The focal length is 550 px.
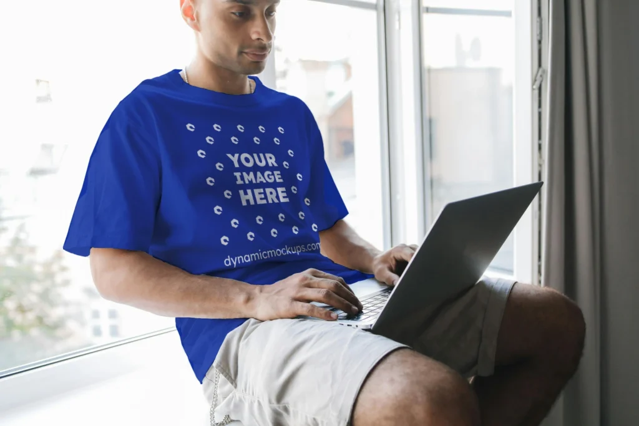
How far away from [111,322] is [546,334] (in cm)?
128

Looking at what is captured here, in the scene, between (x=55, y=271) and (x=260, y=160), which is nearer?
(x=260, y=160)

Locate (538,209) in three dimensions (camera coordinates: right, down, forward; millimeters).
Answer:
(766, -13, 1915)

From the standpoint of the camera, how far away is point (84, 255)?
1.05 meters

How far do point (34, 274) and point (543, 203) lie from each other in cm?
157

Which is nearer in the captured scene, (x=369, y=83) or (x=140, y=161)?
(x=140, y=161)

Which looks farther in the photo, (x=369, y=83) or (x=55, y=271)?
(x=369, y=83)

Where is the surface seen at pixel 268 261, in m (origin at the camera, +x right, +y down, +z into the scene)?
(-0.11, 0.10, 1.17)

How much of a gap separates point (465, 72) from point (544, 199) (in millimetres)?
848

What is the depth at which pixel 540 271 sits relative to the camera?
1948 mm

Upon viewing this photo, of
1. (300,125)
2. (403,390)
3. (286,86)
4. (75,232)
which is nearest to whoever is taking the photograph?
(403,390)

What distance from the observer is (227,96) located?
1256 mm

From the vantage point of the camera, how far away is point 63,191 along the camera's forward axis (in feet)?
5.28

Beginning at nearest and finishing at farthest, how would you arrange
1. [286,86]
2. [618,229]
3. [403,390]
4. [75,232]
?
1. [403,390]
2. [75,232]
3. [618,229]
4. [286,86]

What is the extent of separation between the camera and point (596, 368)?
171cm

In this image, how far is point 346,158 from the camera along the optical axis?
99.4 inches

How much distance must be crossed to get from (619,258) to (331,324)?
1.21 meters

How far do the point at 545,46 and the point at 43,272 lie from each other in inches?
69.0

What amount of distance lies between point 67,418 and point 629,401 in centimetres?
164

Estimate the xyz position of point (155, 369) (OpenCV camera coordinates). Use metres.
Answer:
(-0.51, 0.49, 1.70)

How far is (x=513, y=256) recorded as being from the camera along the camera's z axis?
7.06 ft

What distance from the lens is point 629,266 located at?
169 centimetres

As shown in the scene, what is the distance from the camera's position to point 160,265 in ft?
3.38
